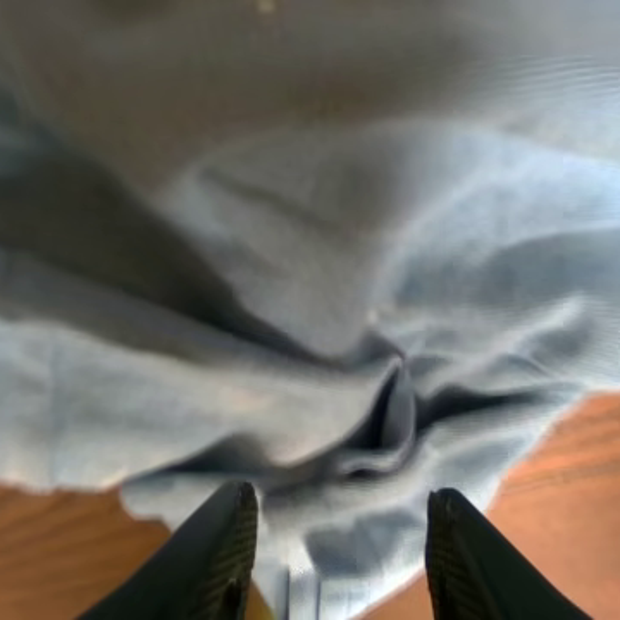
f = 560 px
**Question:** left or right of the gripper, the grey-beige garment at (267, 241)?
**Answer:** Left.

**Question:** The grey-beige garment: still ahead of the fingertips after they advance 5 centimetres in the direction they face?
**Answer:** Nope.

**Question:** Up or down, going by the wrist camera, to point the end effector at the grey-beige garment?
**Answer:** Up.

